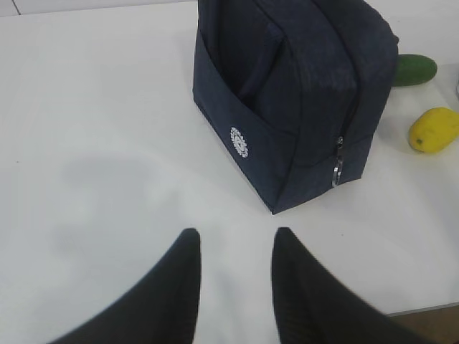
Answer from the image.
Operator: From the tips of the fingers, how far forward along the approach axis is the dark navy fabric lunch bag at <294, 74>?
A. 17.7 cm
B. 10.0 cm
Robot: A. 17.7 cm
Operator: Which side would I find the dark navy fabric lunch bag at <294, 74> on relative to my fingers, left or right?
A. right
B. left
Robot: A. right
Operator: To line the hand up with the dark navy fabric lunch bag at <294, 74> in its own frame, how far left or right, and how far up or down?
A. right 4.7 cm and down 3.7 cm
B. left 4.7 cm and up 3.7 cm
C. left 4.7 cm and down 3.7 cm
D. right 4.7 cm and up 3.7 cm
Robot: D. right 4.7 cm and up 3.7 cm
